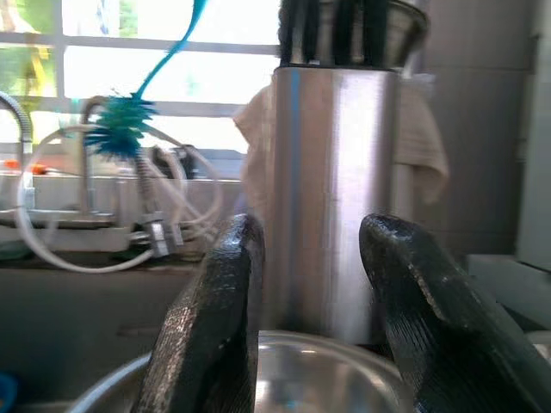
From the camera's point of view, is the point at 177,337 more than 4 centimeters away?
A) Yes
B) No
A) Yes

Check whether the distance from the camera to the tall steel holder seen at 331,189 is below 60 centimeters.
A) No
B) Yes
B) Yes

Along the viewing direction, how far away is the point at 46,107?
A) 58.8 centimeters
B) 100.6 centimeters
A) 58.8 centimeters

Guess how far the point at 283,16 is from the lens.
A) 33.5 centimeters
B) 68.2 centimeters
A) 33.5 centimeters

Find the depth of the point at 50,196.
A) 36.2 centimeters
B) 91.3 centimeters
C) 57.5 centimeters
C) 57.5 centimeters

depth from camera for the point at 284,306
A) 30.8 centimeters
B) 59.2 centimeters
A) 30.8 centimeters

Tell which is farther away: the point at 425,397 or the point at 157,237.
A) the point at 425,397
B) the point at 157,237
B) the point at 157,237

